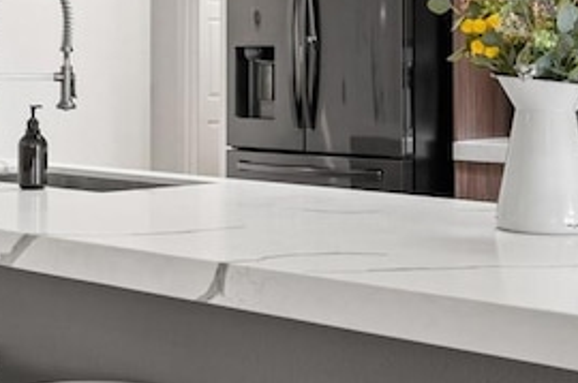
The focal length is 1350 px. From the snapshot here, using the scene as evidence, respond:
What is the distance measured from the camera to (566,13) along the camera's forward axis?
211cm

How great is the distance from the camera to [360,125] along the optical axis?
4.83 metres

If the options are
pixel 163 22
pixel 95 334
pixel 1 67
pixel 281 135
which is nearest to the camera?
pixel 95 334

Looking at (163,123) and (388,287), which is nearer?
(388,287)

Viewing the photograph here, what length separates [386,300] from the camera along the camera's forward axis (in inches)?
68.1

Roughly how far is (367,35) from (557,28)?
2677 mm

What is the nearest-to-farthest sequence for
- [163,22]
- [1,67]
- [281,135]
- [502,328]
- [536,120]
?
1. [502,328]
2. [536,120]
3. [281,135]
4. [1,67]
5. [163,22]

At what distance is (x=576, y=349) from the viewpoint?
1.55 meters

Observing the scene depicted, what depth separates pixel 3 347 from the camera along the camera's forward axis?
2.82 meters

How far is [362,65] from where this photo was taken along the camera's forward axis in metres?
4.81

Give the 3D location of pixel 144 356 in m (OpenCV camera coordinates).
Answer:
(-0.27, 0.31, 2.53)

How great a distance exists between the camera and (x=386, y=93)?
476 centimetres

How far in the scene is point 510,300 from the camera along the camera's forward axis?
5.35ft

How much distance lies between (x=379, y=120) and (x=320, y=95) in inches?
10.6

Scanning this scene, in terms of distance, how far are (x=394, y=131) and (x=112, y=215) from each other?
2.41m

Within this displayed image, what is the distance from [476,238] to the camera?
2.18 metres

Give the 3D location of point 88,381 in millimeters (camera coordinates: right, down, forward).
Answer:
(-362, 346, 2434)

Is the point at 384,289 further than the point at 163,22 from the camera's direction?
No

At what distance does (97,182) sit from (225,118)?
1.84 meters

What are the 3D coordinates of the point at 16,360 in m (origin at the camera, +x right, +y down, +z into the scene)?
(-0.57, 0.36, 2.79)

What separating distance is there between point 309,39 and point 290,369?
277 centimetres

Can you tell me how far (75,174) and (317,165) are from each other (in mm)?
1547

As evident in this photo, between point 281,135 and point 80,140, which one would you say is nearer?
point 281,135
